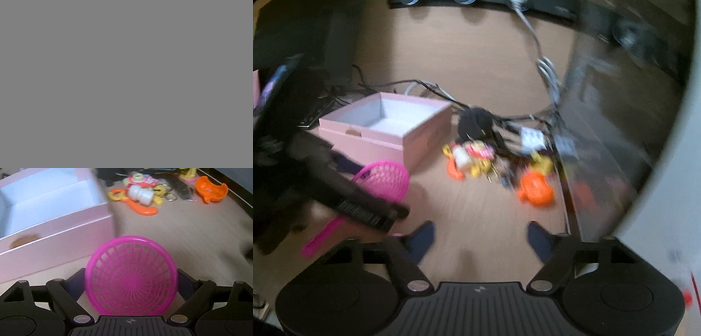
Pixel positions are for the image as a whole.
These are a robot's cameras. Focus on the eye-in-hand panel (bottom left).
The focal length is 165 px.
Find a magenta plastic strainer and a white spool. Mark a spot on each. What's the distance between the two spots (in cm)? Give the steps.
Magenta plastic strainer: pixel (131, 275), depth ~ 13.0 cm
White spool: pixel (141, 194), depth ~ 24.6 cm
Gap in the image plane ~ 9.3 cm
Depth gap = 24.6 - 13.0 = 11.6 cm
Distance = sqrt(gap in the image plane**2 + depth gap**2) = sqrt(9.3**2 + 11.6**2) = 14.9 cm
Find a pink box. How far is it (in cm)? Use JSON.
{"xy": [46, 245], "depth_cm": 16.2}
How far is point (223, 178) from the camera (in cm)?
26.8
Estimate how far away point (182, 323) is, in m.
0.058
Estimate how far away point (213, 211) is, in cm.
25.0
